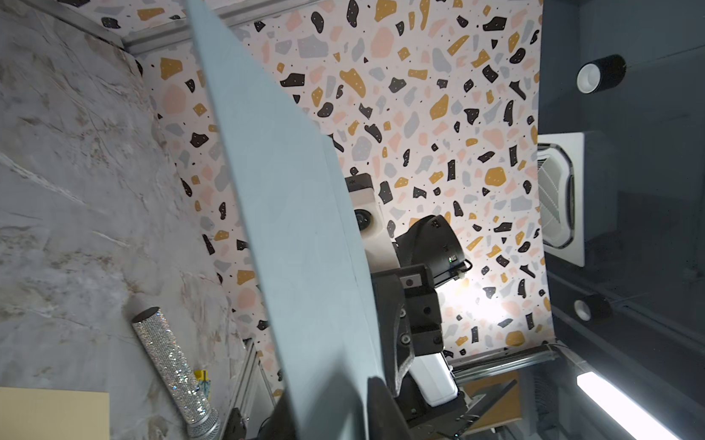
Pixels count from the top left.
Input: From where this photo was taken, how far away is the spot at (320, 91) in cm? Leave out the unit.
Output: 69.2
Input: From where this photo was taken, how far away is the spot at (508, 105) in cm? Leave out the unit.
Output: 78.7
Input: From where this photo was taken, how far away is the spot at (90, 37) in cm? Leave out the unit.
Output: 45.1
Input: From where this photo was taken, how far away is the spot at (36, 388) in cm? Leave out the unit.
Output: 25.4
Input: From where this photo was taken, how far away is the spot at (372, 418) in cm? Leave out the unit.
Output: 7.3
